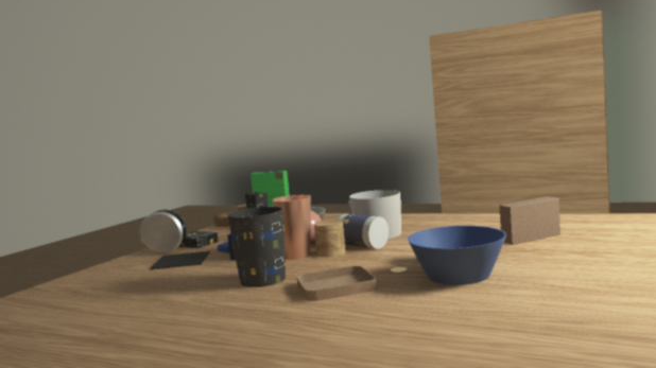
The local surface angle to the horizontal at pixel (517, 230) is 90°.
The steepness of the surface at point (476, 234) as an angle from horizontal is 68°.
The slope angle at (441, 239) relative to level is 67°.
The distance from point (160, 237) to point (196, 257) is 11 cm.
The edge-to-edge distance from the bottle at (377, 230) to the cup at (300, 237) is 5 cm.
